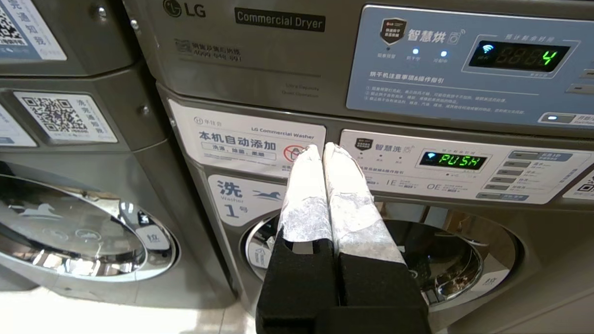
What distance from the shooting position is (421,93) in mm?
297

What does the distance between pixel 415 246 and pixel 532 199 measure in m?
0.22

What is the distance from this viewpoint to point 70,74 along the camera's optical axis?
36.5 cm

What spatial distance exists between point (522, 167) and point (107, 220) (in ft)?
2.37

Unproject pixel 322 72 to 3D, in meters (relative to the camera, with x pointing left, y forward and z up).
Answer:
(-0.023, 0.293, 0.087)

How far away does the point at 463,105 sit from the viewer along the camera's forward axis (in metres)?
0.30

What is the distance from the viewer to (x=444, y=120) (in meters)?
0.32

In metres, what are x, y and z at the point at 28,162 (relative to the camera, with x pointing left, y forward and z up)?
(0.419, 0.492, 0.007)

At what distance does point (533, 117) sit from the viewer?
1.005 feet

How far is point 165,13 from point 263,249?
465 millimetres

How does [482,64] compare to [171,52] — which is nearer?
[482,64]

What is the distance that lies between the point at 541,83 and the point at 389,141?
0.467 ft

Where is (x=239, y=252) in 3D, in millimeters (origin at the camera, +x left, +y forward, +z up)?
(121, 673, -181)

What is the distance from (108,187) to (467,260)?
2.274 feet

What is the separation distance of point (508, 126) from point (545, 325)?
779 millimetres

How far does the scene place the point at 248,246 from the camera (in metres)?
0.64

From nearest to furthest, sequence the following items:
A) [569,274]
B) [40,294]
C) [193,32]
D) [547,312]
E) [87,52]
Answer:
[193,32] → [87,52] → [569,274] → [547,312] → [40,294]

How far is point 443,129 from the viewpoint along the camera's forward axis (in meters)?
0.33

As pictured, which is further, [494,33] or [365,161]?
[365,161]

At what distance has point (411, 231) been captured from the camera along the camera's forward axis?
0.53 metres

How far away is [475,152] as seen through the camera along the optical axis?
1.153 ft

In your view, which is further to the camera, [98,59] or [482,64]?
[98,59]

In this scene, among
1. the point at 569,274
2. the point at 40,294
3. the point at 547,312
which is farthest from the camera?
the point at 40,294
